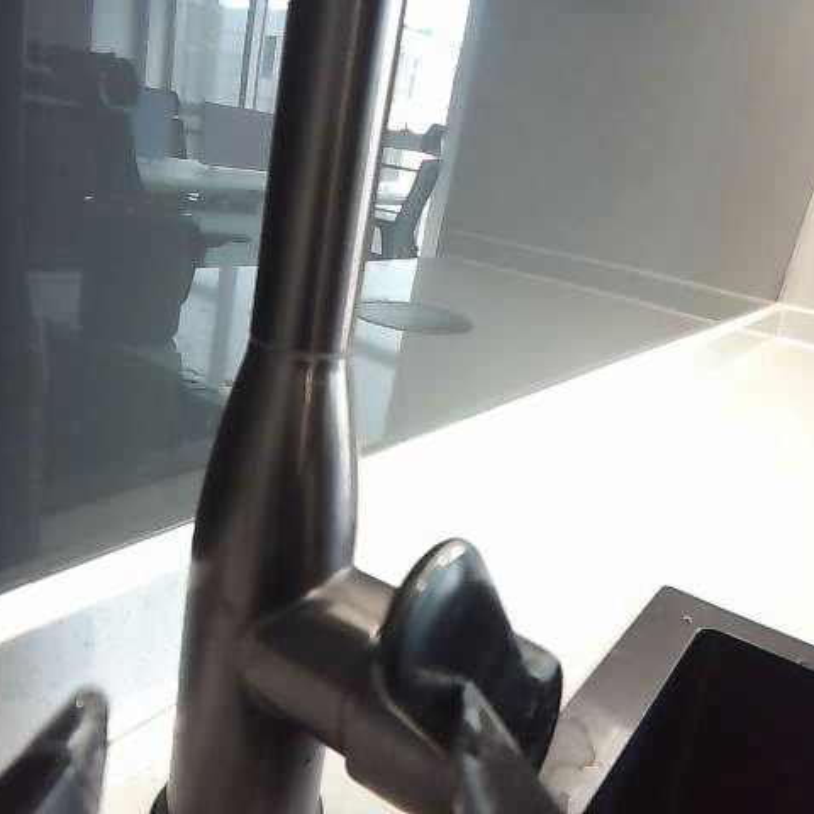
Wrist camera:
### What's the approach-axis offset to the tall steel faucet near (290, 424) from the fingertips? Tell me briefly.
3.1 in ahead.

